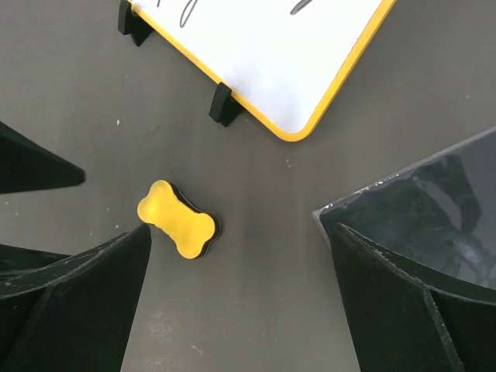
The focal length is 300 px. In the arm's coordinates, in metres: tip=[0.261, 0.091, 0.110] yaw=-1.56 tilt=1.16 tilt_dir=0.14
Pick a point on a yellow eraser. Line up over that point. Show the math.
Yellow eraser: pixel (194, 229)
Spot straight below the gripper: (277, 245)
Offset right in the picture ≈ -0.063 m
Offset up in the picture ≈ 0.013 m
Picture right, in the arm's axes = (cos(yaw), sin(yaw)) = (cos(-1.56), sin(-1.56)) = (0.011, -1.000)
Picture up, in the arm's axes = (-sin(yaw), cos(yaw)) = (1.000, 0.011)
Move = offset right × picture right + offset up × picture up = -0.063 × (0.011, -1.000) + 0.013 × (1.000, 0.011) = (0.012, 0.063) m
New position = tip + move = (0.261, 0.091) + (0.012, 0.063) = (0.273, 0.154) m
Length of the move = √(0.012² + 0.063²) = 0.064 m
Lined up before moving (within 0.02 m)? 0.064 ≥ 0.02, so no
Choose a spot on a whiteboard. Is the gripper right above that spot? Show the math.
Whiteboard: pixel (284, 63)
Spot straight below the gripper: (277, 245)
Offset right in the picture ≈ 0.019 m
Offset up in the picture ≈ 0.121 m
Picture right, in the arm's axes = (cos(yaw), sin(yaw)) = (cos(-1.56), sin(-1.56)) = (0.011, -1.000)
Picture up, in the arm's axes = (-sin(yaw), cos(yaw)) = (1.000, 0.011)
Move = offset right × picture right + offset up × picture up = 0.019 × (0.011, -1.000) + 0.121 × (1.000, 0.011) = (0.121, -0.018) m
New position = tip + move = (0.261, 0.091) + (0.121, -0.018) = (0.382, 0.073) m
Length of the move = √(0.121² + (-0.018)²) = 0.122 m
Lined up (within 0.02 m)? 0.122 ≥ 0.02, so no
